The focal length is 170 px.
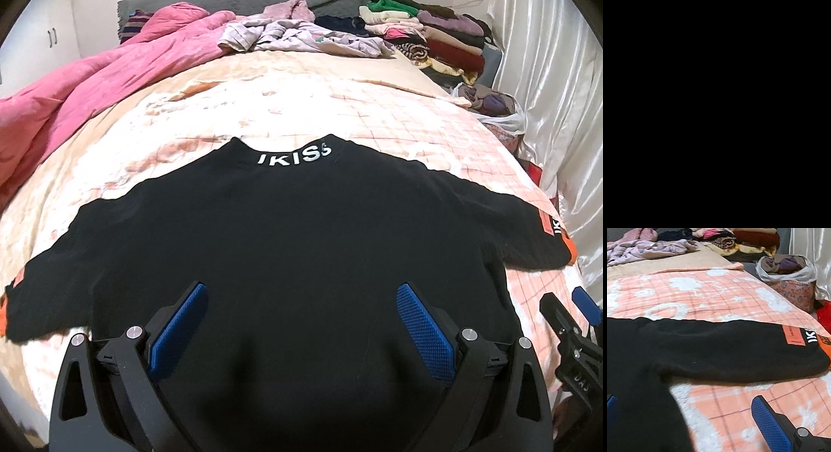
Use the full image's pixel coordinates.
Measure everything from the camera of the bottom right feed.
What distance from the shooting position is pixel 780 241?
4.791 ft

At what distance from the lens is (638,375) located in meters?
0.189

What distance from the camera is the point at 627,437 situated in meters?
0.131

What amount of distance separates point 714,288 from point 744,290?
8.5 centimetres

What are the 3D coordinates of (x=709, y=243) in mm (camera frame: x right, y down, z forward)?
(-48, -920, 1386)

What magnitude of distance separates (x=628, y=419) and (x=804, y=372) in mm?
258

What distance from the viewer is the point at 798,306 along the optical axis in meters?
1.323

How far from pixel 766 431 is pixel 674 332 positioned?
0.223 meters

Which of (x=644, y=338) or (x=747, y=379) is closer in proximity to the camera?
(x=747, y=379)

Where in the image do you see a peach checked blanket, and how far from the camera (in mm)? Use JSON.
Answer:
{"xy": [811, 394], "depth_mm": 211}

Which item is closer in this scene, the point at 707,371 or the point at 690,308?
the point at 707,371

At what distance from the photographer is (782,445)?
69 millimetres

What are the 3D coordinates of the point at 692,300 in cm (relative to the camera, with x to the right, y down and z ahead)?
(-6.2, -9.9, 39.3)

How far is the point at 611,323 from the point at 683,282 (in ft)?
0.926

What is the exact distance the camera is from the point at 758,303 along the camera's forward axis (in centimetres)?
40.1

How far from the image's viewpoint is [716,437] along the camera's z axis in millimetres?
154

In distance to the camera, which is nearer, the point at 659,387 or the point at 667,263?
the point at 659,387

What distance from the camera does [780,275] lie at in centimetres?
125.2
